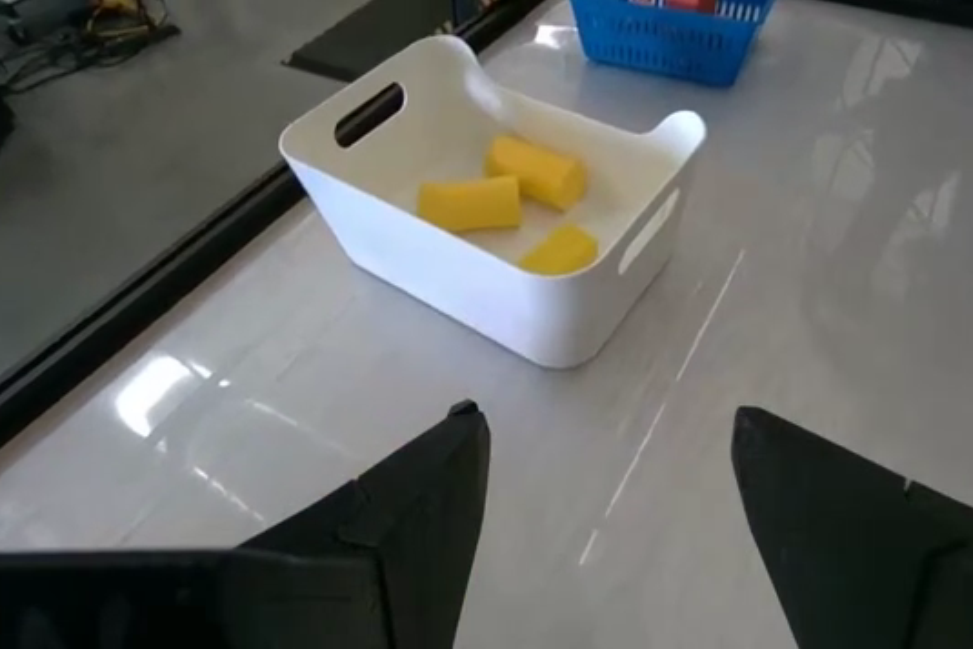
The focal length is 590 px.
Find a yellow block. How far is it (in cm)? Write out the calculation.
Location: (551, 175)
Edges: (489, 150), (584, 192)
Size in pixels = sqrt((584 - 489)^2 + (192 - 150)^2) = 104 px
True size: about 6.7 cm
Distance from the camera = focal length * true size / size in pixels = 590 * 6.7 / 104 = 38.0 cm
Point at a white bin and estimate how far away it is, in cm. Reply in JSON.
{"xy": [548, 315], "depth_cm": 27.5}
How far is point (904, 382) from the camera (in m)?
0.304
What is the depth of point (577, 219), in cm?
37.7
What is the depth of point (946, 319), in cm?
32.7
